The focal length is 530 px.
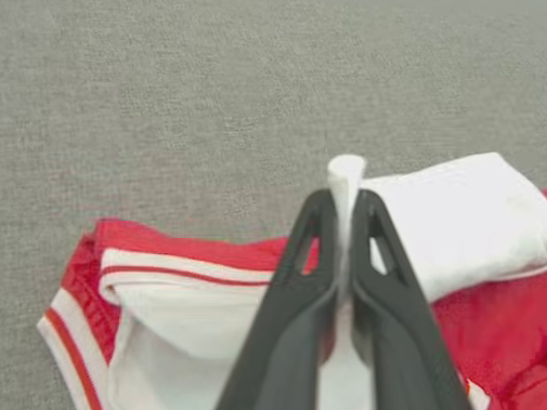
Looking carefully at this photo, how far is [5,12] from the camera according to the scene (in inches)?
11.56

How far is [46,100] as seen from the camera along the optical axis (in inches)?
10.35

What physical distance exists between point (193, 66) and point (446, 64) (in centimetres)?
18.3

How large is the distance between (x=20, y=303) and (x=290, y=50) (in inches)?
8.31

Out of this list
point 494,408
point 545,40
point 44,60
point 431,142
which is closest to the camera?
point 494,408

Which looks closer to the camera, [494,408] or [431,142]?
[494,408]

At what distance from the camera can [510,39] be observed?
0.418 metres

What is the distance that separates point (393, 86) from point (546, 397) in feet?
0.655

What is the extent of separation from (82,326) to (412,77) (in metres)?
0.253

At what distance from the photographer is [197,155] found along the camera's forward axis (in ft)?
0.867

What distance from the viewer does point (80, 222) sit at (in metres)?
0.231

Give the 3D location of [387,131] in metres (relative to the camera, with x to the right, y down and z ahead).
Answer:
(0.068, -0.044, 0.306)

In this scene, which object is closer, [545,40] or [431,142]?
[431,142]

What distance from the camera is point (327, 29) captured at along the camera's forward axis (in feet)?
1.167

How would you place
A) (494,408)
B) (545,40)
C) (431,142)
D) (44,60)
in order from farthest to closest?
(545,40) > (431,142) > (44,60) > (494,408)

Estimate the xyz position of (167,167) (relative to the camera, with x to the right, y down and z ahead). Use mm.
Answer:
(-50, -19, 257)

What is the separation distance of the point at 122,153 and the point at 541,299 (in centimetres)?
22.6

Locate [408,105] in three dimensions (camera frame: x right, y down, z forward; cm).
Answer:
(8.6, -6.3, 32.4)

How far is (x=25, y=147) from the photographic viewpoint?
245 mm

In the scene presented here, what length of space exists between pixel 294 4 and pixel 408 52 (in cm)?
8.8

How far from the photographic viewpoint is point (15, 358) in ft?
0.650

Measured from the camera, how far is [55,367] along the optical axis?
19.9cm
